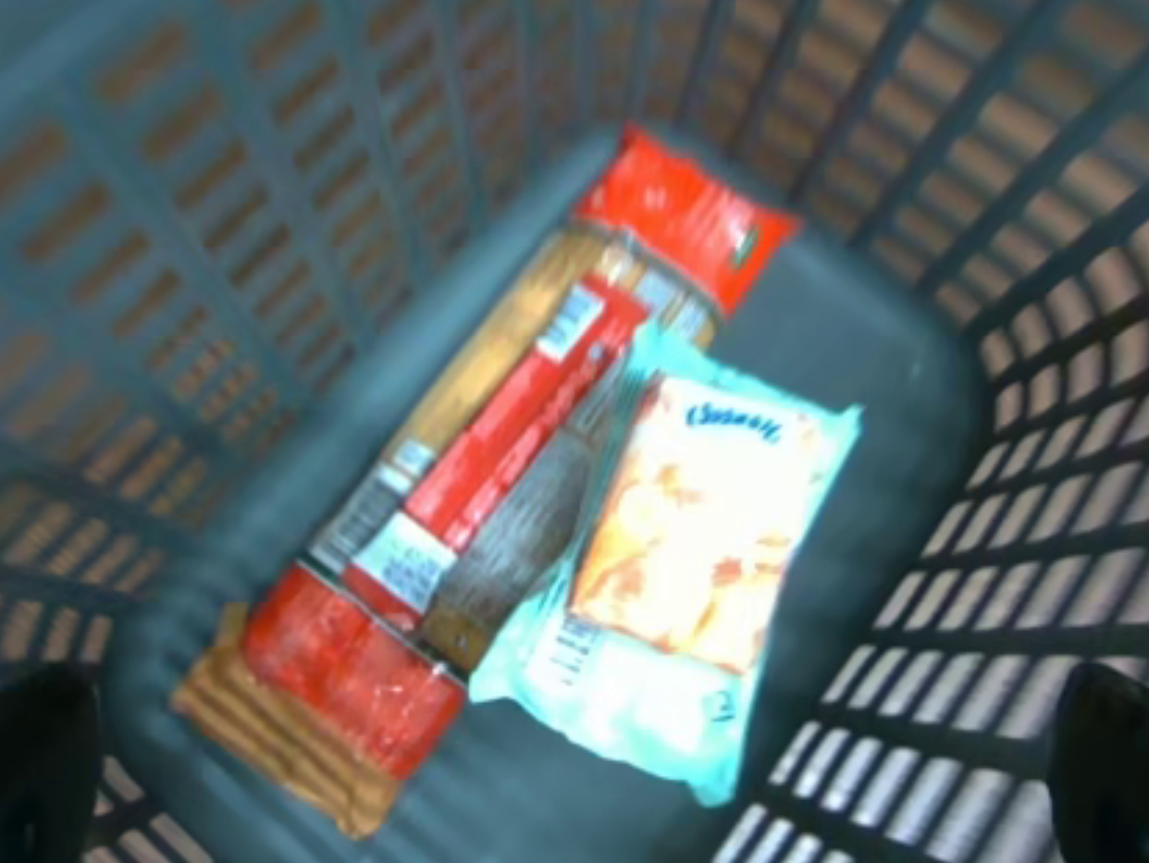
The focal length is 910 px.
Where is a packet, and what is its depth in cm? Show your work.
Position in the image: (648, 706)
Edges: (595, 751), (763, 385)
Apparent size = sqrt((763 - 595)^2 + (751 - 385)^2) = 403 px
Actual size: about 11.8 cm
Distance = focal length * actual size / apparent size = 910 * 11.8 / 403 = 26.6 cm
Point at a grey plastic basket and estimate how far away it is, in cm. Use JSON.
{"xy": [134, 154], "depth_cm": 21.4}
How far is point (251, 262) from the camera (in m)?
0.279
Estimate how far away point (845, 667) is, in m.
0.346
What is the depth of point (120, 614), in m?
0.341
